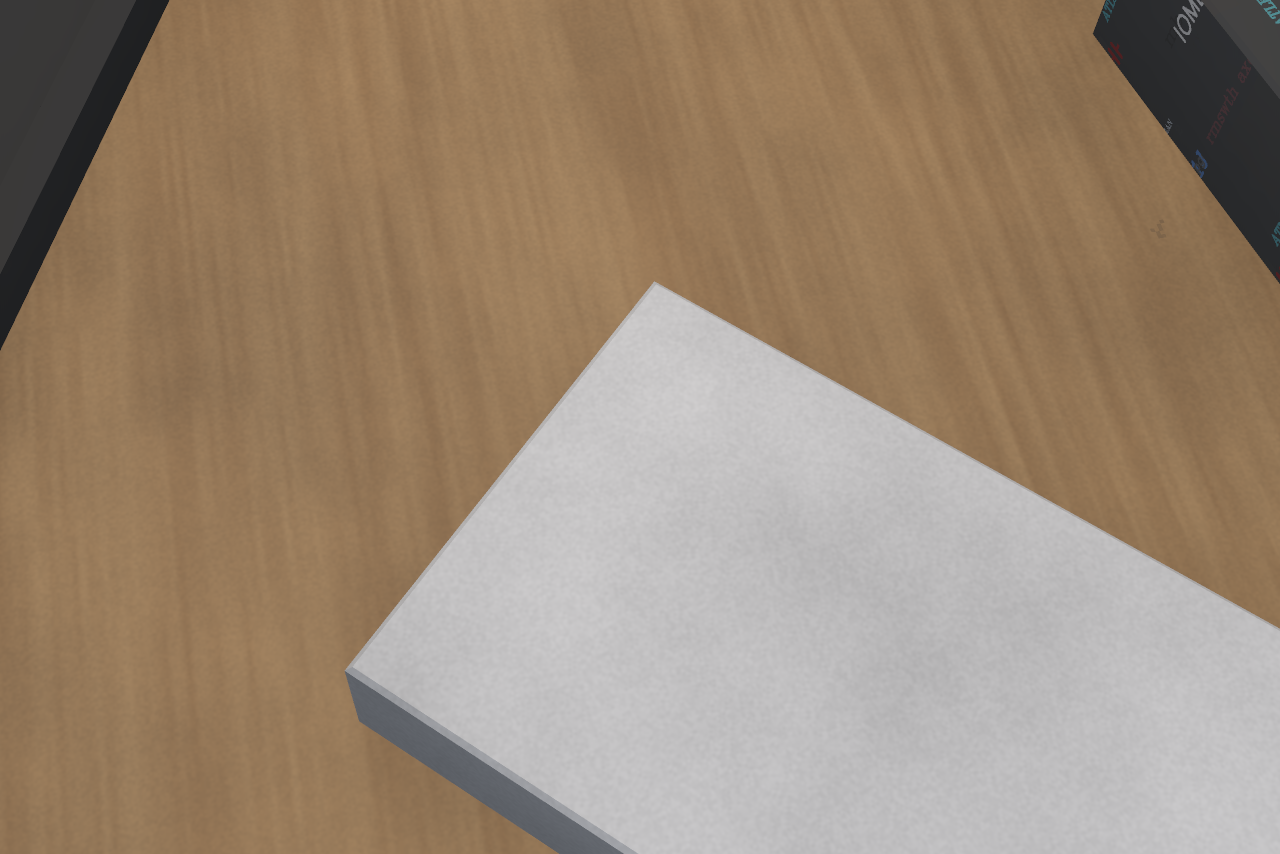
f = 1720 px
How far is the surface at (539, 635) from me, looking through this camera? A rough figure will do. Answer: The surface at (539, 635) appears at a camera distance of 23 cm.
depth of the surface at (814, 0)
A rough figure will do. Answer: The surface at (814, 0) is at a depth of 32 cm.
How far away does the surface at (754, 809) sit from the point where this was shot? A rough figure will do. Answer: Measured from the camera, the surface at (754, 809) is 22 cm away.
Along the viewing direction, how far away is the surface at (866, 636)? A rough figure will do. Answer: From where the picture was taken, the surface at (866, 636) is about 23 cm away.
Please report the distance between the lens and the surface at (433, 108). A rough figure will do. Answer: From where the picture was taken, the surface at (433, 108) is about 30 cm away.
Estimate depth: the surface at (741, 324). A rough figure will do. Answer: The surface at (741, 324) is at a depth of 28 cm.
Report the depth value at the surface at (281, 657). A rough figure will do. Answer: The distance from the camera to the surface at (281, 657) is 25 cm.
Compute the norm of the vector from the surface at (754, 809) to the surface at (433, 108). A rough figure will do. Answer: The segment joining the surface at (754, 809) and the surface at (433, 108) has a length of 14 cm.
